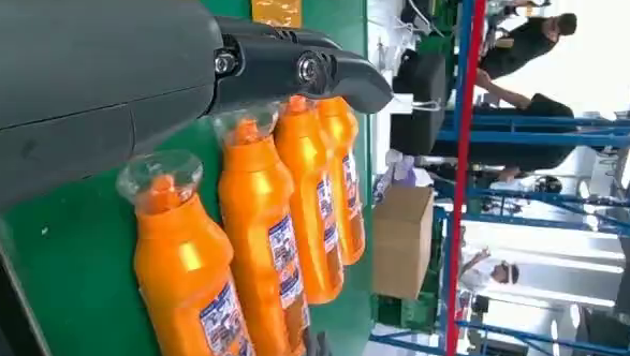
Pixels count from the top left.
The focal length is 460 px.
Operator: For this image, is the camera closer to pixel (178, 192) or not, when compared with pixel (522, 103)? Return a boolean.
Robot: true
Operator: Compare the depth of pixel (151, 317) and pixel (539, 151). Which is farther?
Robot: pixel (539, 151)
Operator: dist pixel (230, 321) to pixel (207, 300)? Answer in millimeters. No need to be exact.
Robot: 38
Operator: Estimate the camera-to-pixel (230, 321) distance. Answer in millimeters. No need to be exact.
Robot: 368
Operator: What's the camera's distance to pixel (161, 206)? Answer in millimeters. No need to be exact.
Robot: 322
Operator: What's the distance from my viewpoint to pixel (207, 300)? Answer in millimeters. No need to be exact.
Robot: 342
